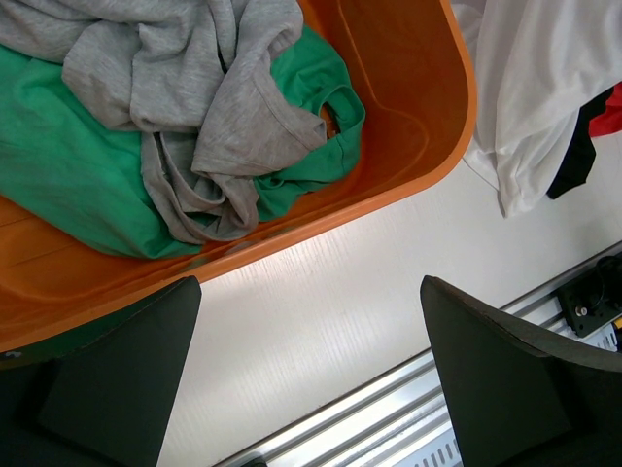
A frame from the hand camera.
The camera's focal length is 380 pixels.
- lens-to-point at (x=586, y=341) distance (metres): 0.497
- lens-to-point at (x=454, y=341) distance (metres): 0.116
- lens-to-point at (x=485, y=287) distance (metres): 0.456
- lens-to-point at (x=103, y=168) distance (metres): 0.261
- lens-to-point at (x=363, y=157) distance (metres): 0.375
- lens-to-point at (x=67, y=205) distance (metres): 0.268
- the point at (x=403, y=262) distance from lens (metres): 0.424
